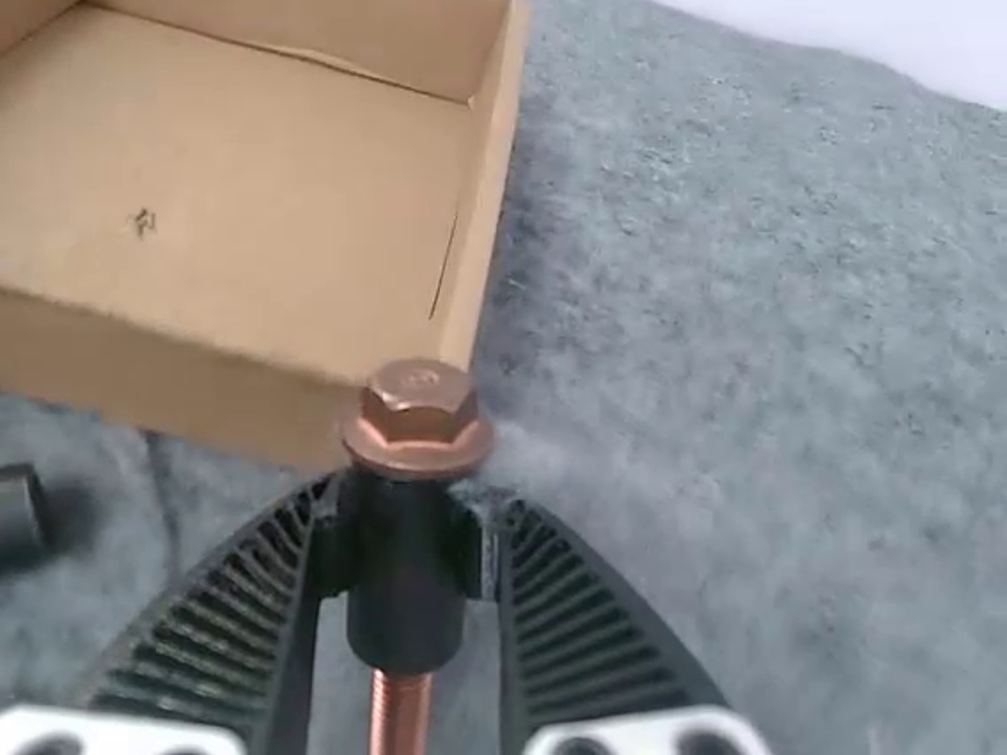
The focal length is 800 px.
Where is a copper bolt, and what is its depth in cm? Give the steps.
Pixel: (417, 428)
Edges: (346, 419), (483, 419)
Apparent span = 483 - 346 = 137 px
True span: about 2.0 cm
Distance = focal length * true span / apparent span = 800 * 2.0 / 137 = 11.7 cm
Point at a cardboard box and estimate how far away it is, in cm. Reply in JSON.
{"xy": [194, 151], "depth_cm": 22.8}
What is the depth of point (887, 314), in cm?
24.6
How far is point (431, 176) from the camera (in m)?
0.242
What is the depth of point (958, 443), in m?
0.217
